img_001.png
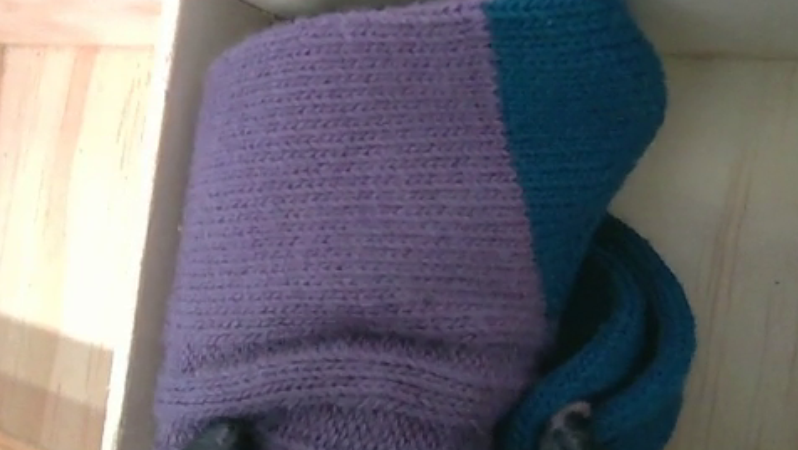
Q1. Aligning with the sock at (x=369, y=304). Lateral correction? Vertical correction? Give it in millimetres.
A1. Left by 2 mm and up by 33 mm.

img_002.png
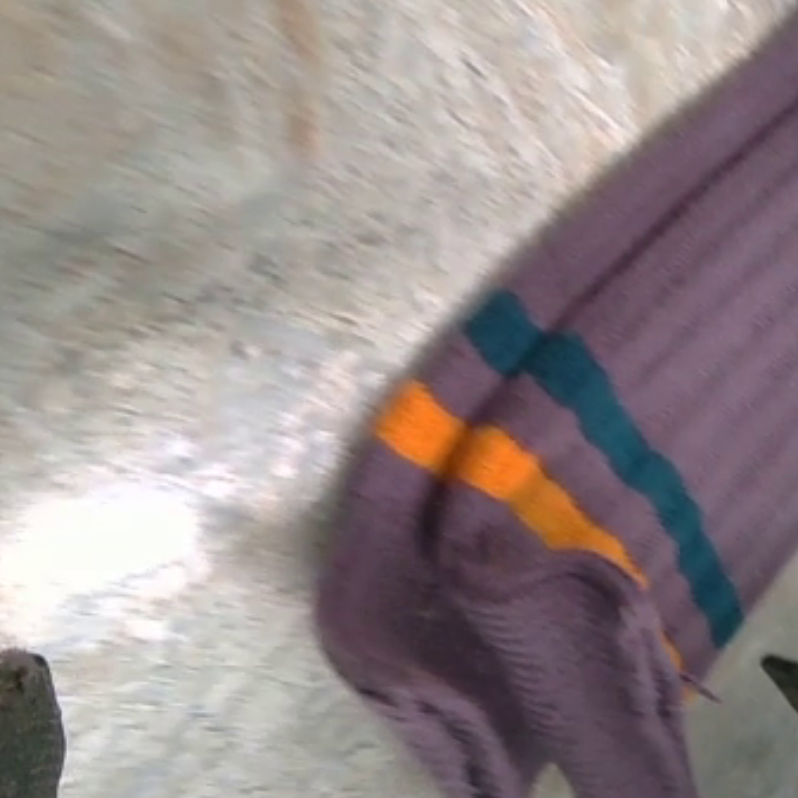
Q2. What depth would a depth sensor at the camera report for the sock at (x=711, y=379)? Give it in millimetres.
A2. Roughly 167 mm.

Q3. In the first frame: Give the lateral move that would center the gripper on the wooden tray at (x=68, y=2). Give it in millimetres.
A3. Left by 59 mm.

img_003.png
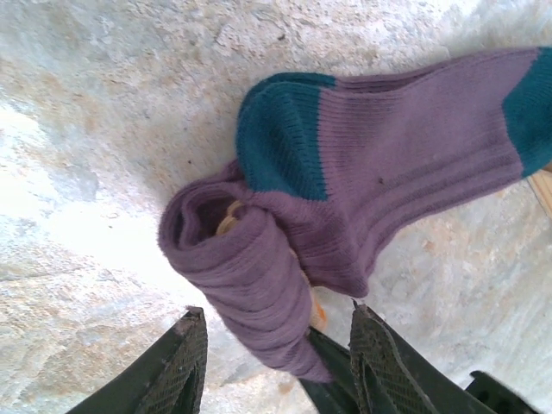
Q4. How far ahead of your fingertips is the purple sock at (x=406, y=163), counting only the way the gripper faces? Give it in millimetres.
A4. Roughly 86 mm.

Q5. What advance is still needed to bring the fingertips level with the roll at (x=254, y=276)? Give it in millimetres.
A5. Roughly 23 mm.

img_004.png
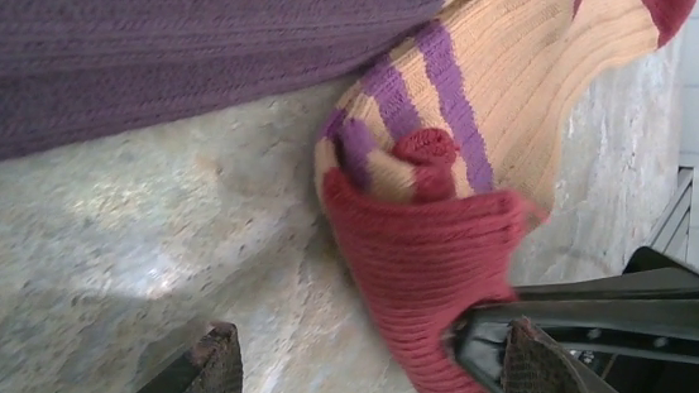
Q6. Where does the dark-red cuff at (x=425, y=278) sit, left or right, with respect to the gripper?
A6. Right.

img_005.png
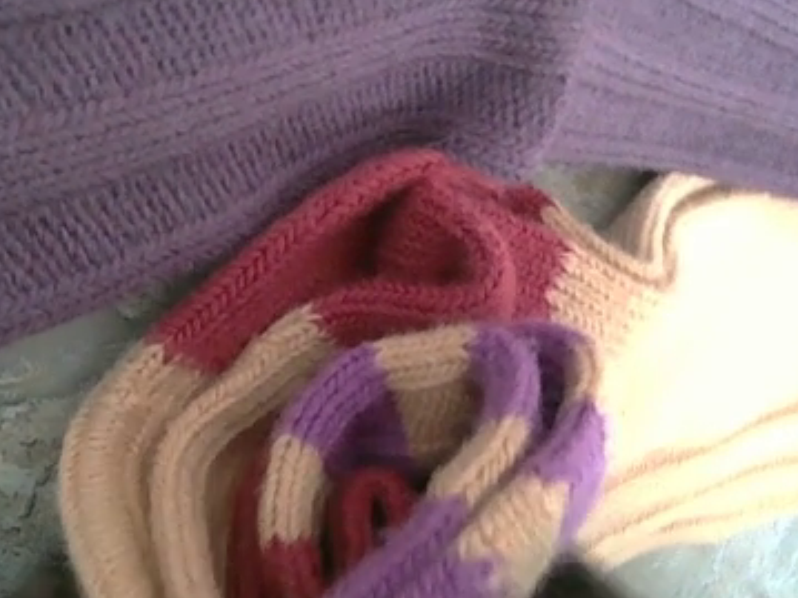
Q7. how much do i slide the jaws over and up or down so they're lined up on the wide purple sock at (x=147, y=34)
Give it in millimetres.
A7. Left by 14 mm and up by 59 mm.

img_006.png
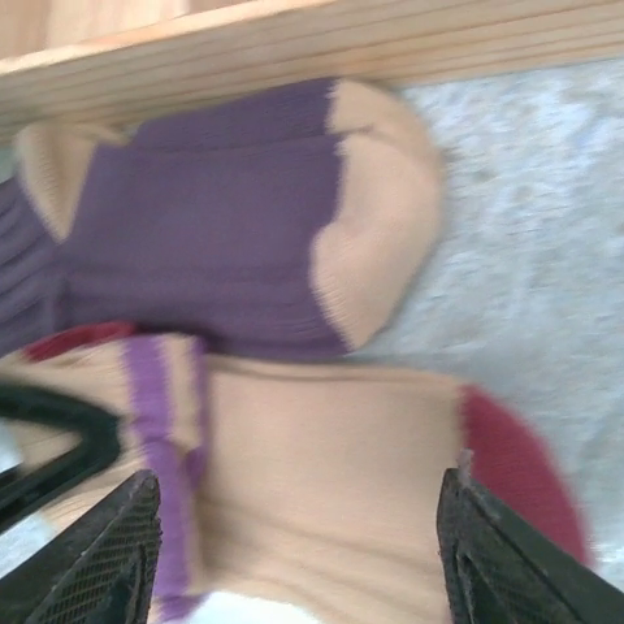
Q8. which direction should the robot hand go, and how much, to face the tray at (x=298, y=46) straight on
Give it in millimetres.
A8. Left by 0 mm and up by 79 mm.

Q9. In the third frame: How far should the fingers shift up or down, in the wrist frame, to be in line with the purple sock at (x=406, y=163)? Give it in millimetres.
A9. Up by 17 mm.

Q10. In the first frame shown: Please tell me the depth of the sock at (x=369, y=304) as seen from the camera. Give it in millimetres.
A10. Roughly 70 mm.

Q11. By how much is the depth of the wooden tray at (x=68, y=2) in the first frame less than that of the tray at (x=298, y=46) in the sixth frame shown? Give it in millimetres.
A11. 41 mm.

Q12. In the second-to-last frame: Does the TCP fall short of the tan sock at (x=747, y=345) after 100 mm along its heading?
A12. No.

